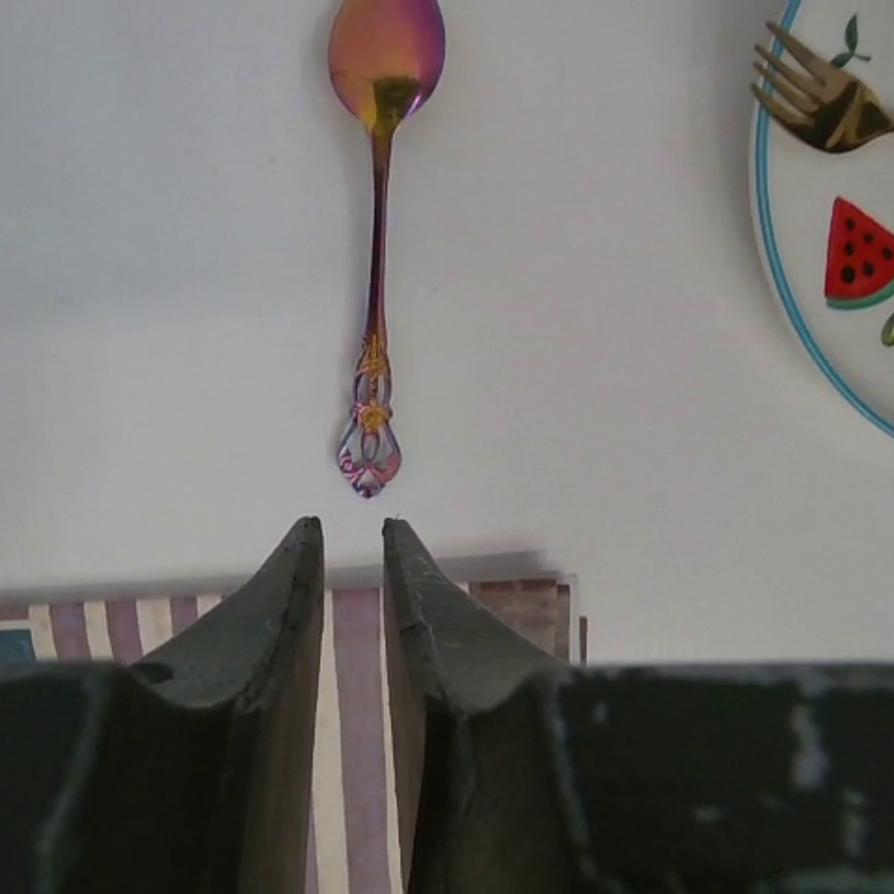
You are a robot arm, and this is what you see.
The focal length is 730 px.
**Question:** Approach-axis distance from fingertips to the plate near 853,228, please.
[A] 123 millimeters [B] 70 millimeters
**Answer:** [A] 123 millimeters

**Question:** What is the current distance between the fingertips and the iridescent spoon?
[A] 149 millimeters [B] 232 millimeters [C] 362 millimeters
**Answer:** [A] 149 millimeters

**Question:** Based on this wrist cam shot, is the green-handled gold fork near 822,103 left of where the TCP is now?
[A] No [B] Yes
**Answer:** [A] No

